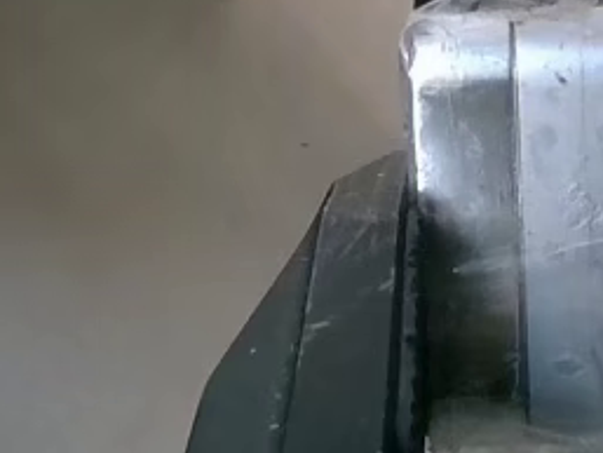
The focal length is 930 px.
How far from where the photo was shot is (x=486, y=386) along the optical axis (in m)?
0.083

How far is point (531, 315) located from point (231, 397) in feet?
0.092

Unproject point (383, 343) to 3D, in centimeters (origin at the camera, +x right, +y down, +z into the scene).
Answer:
(0.6, 0.8, 6.7)

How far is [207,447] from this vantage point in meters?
0.066

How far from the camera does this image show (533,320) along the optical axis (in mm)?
81

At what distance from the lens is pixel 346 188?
0.288 feet

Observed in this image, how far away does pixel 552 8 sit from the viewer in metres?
0.082

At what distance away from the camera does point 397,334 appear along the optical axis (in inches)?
2.66

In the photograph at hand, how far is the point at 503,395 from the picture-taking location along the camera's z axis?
3.24 inches

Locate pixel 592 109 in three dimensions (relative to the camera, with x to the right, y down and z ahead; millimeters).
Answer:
(25, -10, 78)

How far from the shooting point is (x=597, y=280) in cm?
7.9

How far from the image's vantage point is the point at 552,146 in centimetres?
7.9

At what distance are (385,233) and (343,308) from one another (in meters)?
0.010

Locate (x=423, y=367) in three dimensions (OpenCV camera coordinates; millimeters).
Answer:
(11, 12, 81)
